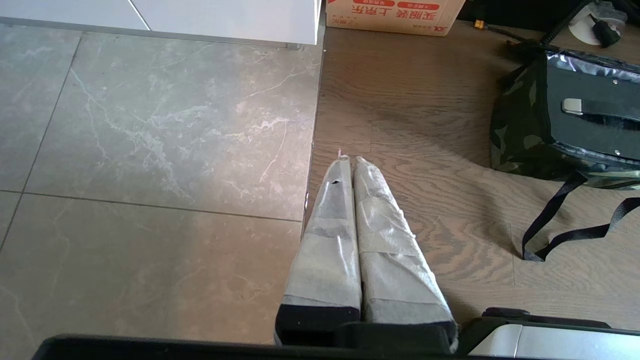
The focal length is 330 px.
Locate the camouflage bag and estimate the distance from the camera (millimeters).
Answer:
(519, 129), 636 millimeters

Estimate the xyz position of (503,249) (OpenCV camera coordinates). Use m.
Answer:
(0.384, 0.140, 0.681)

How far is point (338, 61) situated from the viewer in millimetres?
799

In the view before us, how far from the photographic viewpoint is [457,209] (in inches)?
27.68

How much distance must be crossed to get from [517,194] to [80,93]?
3.468ft

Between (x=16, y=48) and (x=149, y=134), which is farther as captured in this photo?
(x=16, y=48)

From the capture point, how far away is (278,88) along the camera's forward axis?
0.777 metres

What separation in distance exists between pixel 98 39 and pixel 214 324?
768mm

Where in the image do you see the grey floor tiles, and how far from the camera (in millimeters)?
(150, 140), 733 millimeters

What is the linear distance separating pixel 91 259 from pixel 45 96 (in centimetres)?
43.1

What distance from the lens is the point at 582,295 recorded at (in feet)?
2.159

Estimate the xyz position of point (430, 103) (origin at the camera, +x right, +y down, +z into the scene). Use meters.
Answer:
(0.258, -0.195, 0.772)

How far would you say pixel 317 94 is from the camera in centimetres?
77.4

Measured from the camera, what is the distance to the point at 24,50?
804mm

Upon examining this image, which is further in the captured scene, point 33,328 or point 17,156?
point 17,156

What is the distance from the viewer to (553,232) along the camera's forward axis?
0.691 m

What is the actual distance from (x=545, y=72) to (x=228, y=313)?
2.566 feet

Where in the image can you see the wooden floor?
[425, 99]

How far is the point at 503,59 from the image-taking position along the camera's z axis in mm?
809

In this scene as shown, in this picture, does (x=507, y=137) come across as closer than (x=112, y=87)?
Yes
